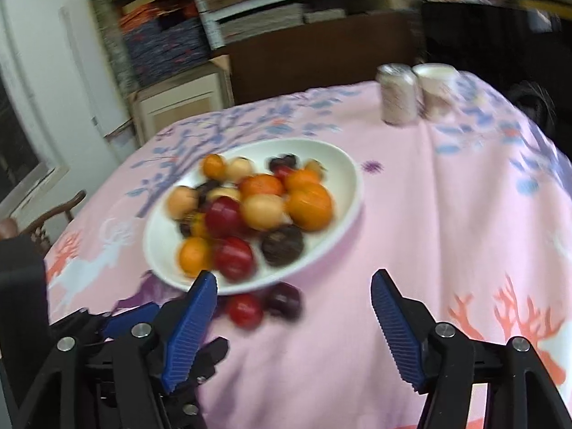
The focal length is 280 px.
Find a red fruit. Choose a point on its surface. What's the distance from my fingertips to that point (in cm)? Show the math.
Where the fingertips would meet: pixel (297, 280), depth ≈ 12.9 cm
Red fruit: pixel (243, 308), depth ≈ 21.0 cm
Forward = object depth - fingertip depth = 21.0 - 12.9 = 8.1 cm
Right of the fingertips ≈ -4.2 cm
Down from the fingertips ≈ 4.7 cm
Distance = √(forward² + right² + down²) = √(8.1² + (-4.2)² + 4.7²) = 10.3 cm
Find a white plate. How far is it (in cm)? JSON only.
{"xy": [162, 240], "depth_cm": 31.0}
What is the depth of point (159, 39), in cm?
122.3
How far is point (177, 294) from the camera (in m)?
0.267
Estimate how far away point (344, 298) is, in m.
0.223
